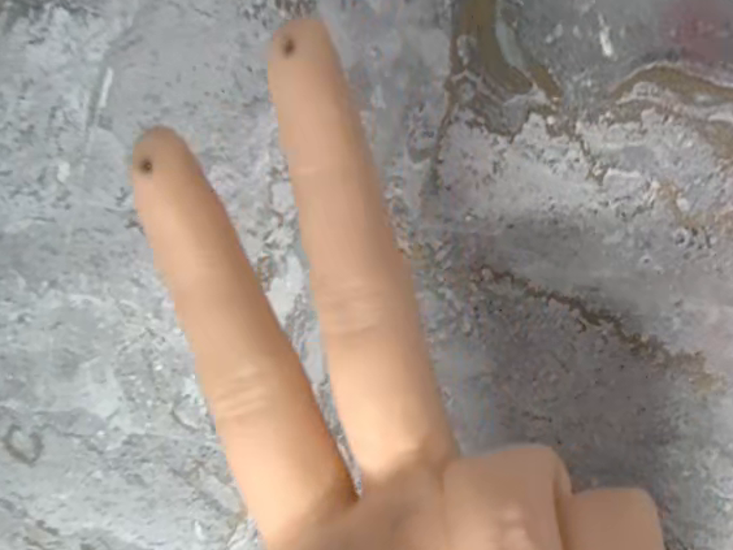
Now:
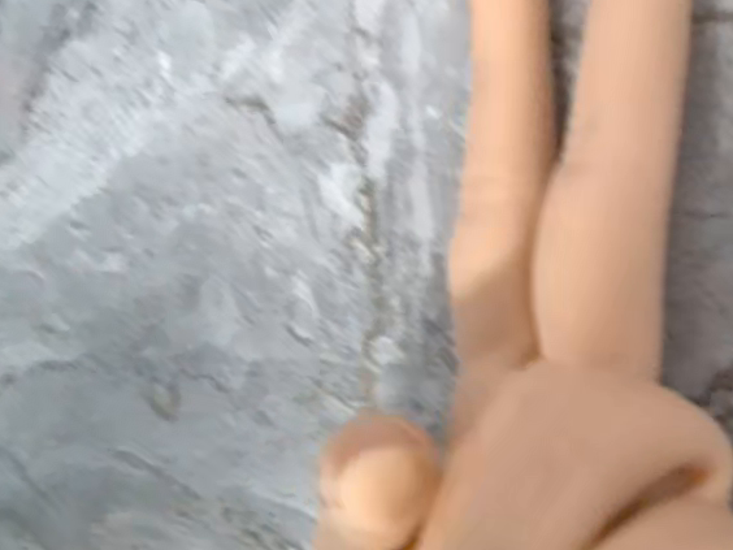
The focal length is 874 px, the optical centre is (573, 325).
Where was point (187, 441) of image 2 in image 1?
[48, 485]
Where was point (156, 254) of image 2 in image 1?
[31, 324]
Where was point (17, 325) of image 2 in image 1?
out of view
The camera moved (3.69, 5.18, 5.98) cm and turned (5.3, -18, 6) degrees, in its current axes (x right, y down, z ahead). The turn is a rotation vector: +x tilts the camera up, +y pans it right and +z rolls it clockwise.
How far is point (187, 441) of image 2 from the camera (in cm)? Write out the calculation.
Match in image 1: (48, 485)
Lens distortion: small, but non-square pixels can throw off triangulation
Depth by eye ≈ 22.1 cm
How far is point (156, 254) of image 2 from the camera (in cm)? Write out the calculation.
Match in image 1: (31, 324)
Lens distortion: small
Corrected for the turn = (31, 324) rotated by (-5.3, 18, -6) degrees = (362, 437)
Parallax in x = 362 - 156 = 206 px
Pixels from centre = 362 - 573 = -211 px
Depth = (focal length × move right - pixels from centre × move ahead) / parallax = (874 × 3.69 - (-211) × 5.98) / 206 = (3225.06 - (-1261.78)) / 206 = 4486.84 / 206 = 21.8 cm
